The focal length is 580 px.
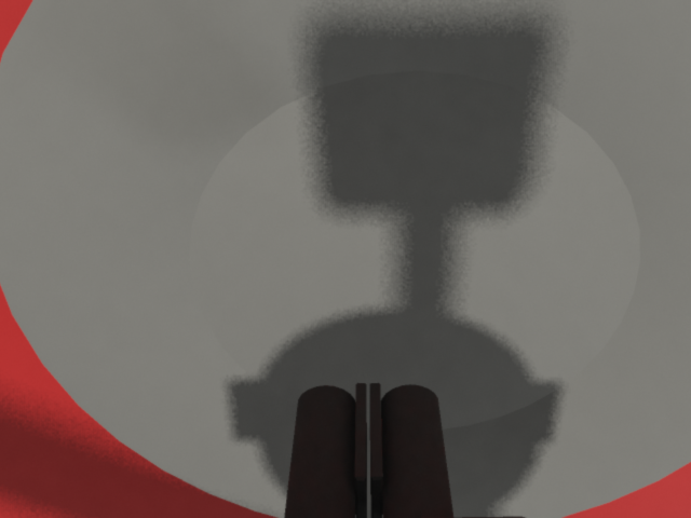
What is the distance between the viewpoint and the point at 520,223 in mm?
145

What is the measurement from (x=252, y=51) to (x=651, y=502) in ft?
0.715

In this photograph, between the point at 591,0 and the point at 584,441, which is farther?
the point at 584,441

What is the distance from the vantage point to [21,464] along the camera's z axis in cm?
23.0

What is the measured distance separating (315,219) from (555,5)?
0.074m

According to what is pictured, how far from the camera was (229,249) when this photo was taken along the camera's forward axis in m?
0.157

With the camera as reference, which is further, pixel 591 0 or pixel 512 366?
pixel 512 366

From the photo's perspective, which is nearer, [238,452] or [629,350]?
[629,350]

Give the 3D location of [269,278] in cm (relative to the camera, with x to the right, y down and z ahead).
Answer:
(-2.1, 0.6, 16.2)

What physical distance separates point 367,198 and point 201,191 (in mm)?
42

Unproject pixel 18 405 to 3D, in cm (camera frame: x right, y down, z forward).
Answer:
(-11.5, 5.1, 20.8)

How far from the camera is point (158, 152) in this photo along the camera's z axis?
0.136 meters

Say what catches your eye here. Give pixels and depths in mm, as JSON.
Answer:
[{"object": "plate", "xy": [418, 226], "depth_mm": 148}]

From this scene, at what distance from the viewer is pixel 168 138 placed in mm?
134

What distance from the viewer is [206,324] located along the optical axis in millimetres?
173

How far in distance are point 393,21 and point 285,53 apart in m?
0.023

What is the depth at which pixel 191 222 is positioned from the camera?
0.152 m

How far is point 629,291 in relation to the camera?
0.155 m
